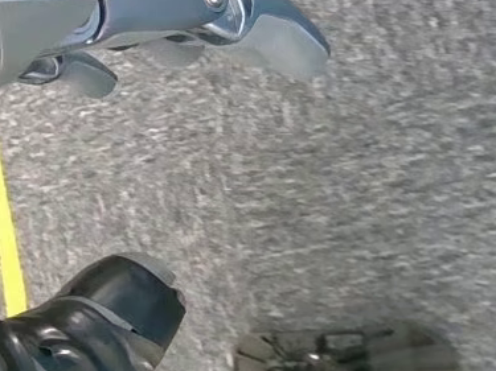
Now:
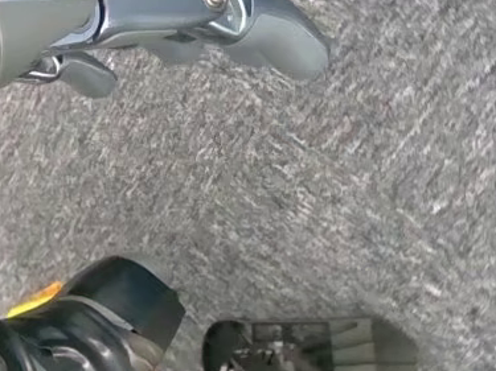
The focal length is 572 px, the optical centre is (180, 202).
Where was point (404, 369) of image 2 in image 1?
out of view
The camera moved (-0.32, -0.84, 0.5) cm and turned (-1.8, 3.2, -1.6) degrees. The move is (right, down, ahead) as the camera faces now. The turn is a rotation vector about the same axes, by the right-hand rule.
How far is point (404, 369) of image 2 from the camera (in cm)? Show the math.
Match in image 1: out of view, so can't triangulate
Estimated depth ≈ 57.6 cm
